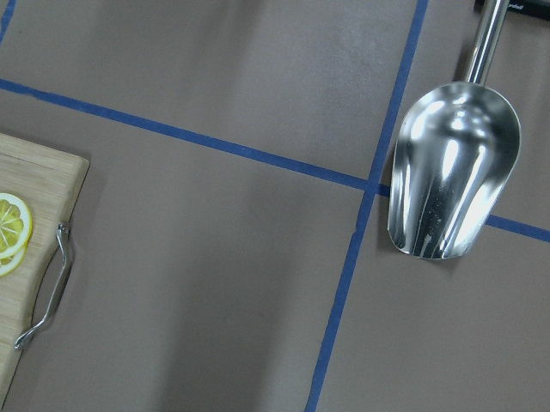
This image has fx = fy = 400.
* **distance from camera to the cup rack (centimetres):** Cup rack not found.
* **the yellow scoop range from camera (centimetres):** Yellow scoop not visible.
